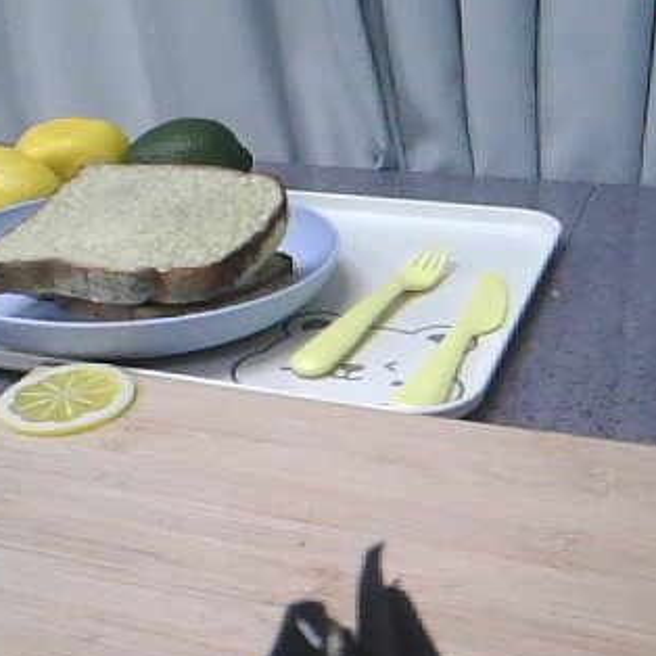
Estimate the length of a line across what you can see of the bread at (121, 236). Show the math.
Physical span: about 14.3 cm
Edge pixels: (5, 236), (283, 236)
Span in the image = 283 - 5 = 278 px
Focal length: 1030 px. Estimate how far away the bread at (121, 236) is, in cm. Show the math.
Distance from the camera = focal length * physical span / span in the image = 1030 * 14.3 / 278 = 53.0 cm
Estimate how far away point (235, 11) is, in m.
0.759
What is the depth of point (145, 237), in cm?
50.0
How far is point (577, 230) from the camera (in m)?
0.651
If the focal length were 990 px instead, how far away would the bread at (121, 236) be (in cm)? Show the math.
Distance from the camera = focal length * physical span / span in the image = 990 * 14.3 / 278 = 50.9 cm
